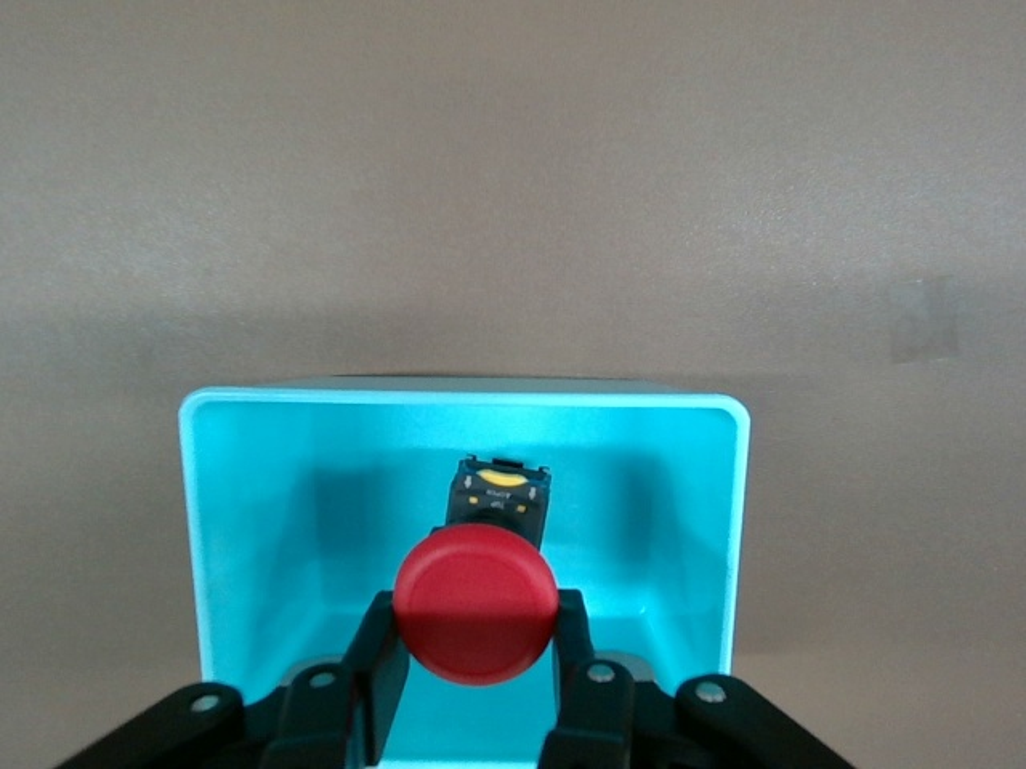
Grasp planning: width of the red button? 1.5 inches.
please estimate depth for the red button 5.5 inches.
